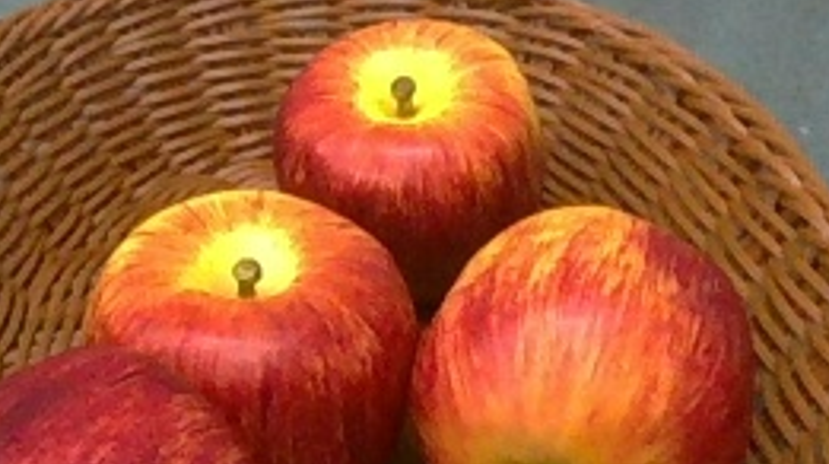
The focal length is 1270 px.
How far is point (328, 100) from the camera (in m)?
0.317
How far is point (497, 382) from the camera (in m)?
0.238
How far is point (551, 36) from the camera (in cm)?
38.4
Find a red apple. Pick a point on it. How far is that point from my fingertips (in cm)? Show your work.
Where the fingertips would meet: pixel (450, 426), depth ≈ 10.2 cm
Red apple: pixel (252, 290), depth ≈ 25.2 cm
Forward = object depth - fingertip depth = 25.2 - 10.2 = 15.0 cm
Right of the fingertips ≈ -2.6 cm
Down from the fingertips ≈ 0.5 cm
Straight-line distance = sqrt(forward^2 + right^2 + down^2) = sqrt(15.0^2 + (-2.6)^2 + 0.5^2) = 15.2 cm
